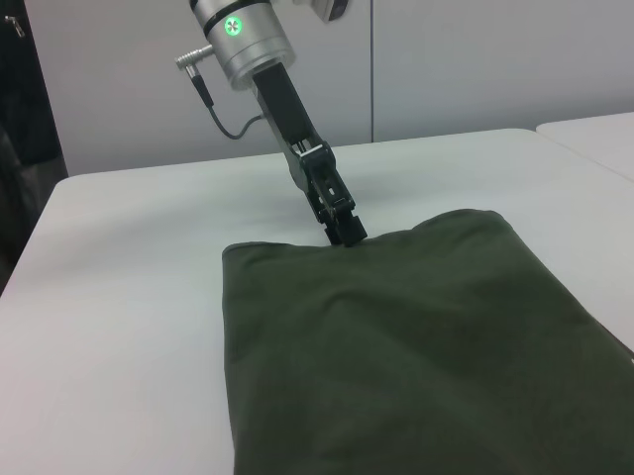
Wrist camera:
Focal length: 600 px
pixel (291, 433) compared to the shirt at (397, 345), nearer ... Pixel (291, 433)
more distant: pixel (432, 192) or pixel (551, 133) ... Pixel (551, 133)
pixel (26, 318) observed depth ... 0.435 m
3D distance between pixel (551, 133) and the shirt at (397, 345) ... 0.511 m
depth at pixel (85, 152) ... 0.750 m
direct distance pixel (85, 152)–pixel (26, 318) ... 0.364 m
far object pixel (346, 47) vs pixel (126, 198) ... Pixel (346, 47)
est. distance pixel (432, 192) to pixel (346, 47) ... 0.254 m
